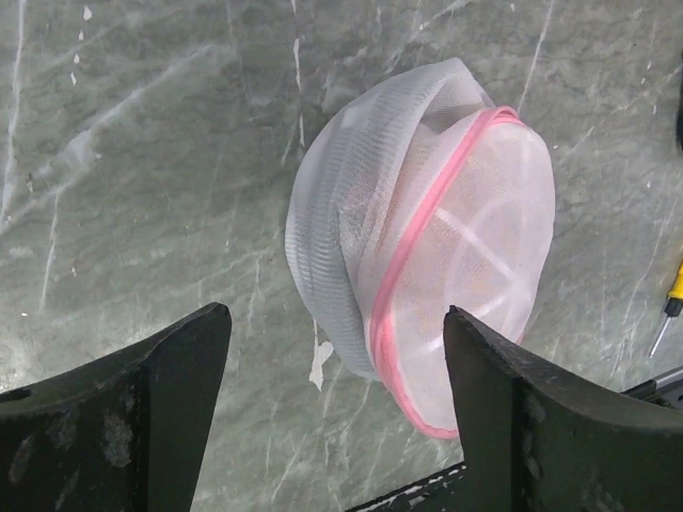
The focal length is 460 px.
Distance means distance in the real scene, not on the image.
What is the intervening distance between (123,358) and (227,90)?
0.604 ft

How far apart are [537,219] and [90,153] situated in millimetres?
223

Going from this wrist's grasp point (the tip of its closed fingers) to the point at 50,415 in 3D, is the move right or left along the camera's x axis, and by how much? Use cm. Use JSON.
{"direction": "left", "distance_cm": 3.8}

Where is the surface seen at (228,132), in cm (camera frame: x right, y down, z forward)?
(-6.0, -6.6, 24.9)

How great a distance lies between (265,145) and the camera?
258mm

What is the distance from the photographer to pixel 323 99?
0.268 metres

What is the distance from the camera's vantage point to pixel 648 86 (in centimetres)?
39.2

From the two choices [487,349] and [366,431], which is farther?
[366,431]

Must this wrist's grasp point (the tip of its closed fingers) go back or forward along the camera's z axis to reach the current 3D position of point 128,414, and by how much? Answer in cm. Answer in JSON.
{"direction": "back", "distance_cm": 6.6}

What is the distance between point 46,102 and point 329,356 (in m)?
0.206

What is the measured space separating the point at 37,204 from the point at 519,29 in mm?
316

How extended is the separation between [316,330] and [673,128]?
38.8 cm

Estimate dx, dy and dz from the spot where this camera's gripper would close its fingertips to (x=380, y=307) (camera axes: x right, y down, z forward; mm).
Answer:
(18, 2, 36)

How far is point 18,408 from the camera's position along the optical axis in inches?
2.68

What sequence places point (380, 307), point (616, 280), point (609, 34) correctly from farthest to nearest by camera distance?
point (616, 280) > point (609, 34) > point (380, 307)

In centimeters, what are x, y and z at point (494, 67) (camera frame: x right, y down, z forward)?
(10.7, -13.1, 31.7)

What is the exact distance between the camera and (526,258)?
0.230 meters

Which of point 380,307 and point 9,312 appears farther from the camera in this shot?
point 9,312

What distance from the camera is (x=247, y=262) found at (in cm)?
26.6

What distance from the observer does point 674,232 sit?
0.452 metres

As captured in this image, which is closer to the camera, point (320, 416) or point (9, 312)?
point (9, 312)

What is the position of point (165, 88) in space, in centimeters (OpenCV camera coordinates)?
(-8.8, -8.4, 23.2)

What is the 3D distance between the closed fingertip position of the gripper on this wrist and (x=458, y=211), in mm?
80

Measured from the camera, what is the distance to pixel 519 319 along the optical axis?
0.779 ft

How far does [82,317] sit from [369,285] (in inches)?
5.97

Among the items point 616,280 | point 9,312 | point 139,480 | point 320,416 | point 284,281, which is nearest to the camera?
point 139,480

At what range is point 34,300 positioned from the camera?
0.224 m
